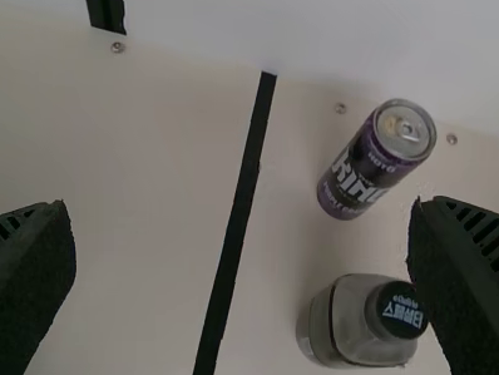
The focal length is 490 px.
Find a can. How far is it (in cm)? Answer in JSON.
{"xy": [396, 137], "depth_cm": 38.6}
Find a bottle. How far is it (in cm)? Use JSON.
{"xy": [366, 320], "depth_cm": 32.6}
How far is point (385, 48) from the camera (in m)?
0.496
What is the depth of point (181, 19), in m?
0.508
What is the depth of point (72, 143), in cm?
48.4
